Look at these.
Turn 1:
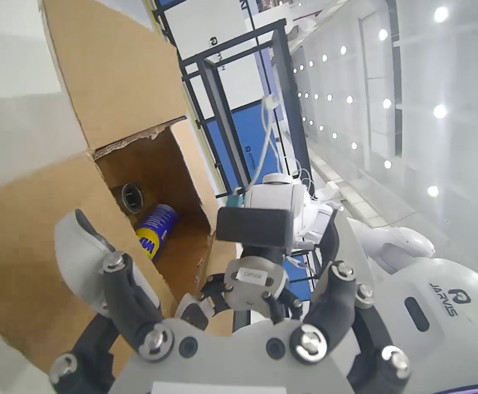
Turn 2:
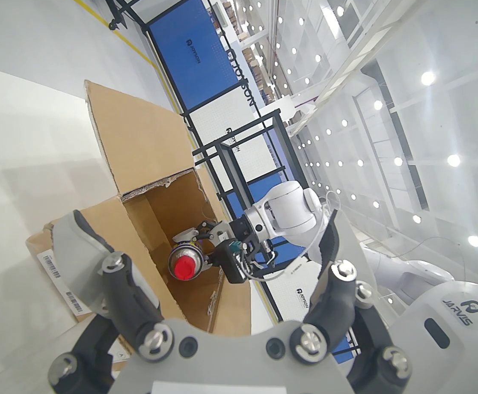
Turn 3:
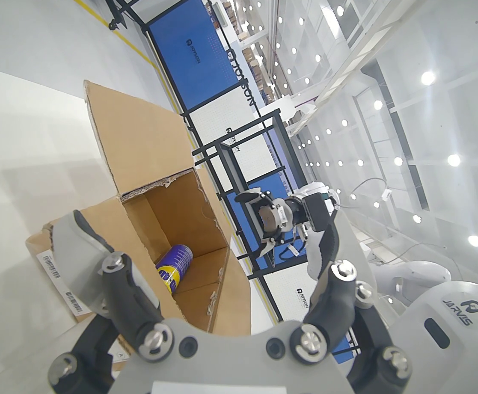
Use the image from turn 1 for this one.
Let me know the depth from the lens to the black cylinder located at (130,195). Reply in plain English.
Around 0.4 meters.
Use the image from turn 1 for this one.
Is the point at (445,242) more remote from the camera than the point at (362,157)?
No
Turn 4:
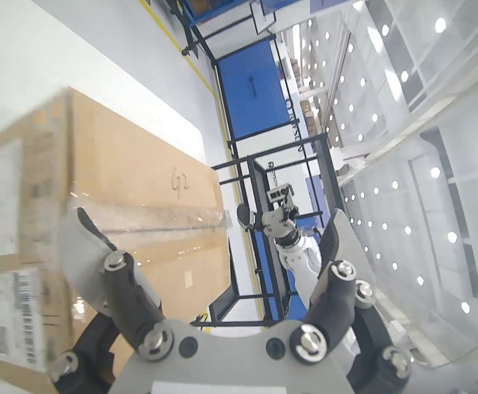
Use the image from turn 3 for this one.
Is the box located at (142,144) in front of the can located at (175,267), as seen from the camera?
Yes
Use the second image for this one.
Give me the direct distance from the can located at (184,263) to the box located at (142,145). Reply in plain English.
I'd say 0.2 meters.
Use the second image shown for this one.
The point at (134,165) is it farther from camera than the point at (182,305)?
No
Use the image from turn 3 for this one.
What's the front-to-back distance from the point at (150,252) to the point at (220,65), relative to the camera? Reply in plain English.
Depth difference is 2.6 meters.
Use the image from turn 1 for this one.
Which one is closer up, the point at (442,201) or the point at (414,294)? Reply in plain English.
The point at (414,294) sits closer.
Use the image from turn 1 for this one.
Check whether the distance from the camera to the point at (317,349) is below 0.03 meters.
No
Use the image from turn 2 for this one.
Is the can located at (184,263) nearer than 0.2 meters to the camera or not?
No
